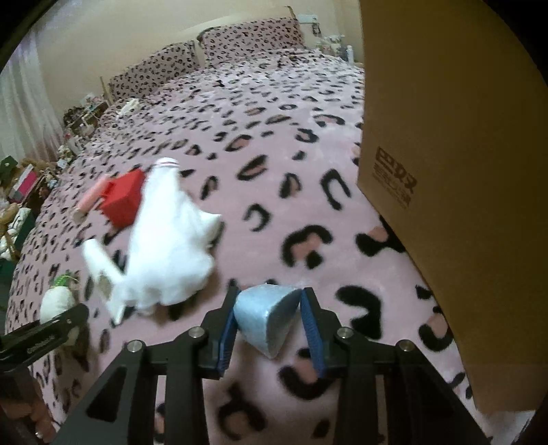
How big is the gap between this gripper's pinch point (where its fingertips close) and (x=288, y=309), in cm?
3.0

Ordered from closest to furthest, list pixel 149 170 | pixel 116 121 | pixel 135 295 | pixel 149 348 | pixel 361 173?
pixel 149 348 < pixel 135 295 < pixel 361 173 < pixel 149 170 < pixel 116 121

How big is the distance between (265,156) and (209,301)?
0.152 metres

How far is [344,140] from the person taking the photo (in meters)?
0.199

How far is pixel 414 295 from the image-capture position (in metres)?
0.114

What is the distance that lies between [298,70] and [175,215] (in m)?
0.677

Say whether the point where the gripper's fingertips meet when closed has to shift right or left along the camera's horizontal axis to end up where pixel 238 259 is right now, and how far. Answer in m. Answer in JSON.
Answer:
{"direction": "left", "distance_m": 0.024}

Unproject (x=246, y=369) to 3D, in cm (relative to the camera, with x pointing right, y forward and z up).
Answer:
(-1.5, 11.2, -8.4)

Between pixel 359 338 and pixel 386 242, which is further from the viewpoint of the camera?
pixel 386 242

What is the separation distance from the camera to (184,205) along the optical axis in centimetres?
14.9

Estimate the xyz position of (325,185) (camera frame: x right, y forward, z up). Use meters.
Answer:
(0.048, 0.174, 0.043)

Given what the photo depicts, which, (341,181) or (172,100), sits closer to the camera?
(341,181)

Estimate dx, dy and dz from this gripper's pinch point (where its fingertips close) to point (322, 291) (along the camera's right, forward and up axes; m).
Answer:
(0.034, 0.004, -0.001)

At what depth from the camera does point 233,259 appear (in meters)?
0.158

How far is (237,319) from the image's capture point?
96 mm

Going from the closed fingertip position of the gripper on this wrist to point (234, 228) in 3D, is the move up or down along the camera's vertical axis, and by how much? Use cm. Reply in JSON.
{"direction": "up", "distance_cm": 4.2}

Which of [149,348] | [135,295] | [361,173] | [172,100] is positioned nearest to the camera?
[149,348]

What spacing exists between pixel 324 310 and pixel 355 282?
0.051m

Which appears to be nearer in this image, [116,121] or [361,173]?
[361,173]

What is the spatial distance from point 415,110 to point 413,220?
69 millimetres

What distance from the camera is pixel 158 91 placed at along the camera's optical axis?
94.3 centimetres

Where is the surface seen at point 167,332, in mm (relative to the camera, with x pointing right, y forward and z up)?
(-77, 133, -74)

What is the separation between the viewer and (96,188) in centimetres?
27.0

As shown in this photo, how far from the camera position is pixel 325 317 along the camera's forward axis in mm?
86

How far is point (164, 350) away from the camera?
0.066 metres

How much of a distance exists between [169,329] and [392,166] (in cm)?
19.4
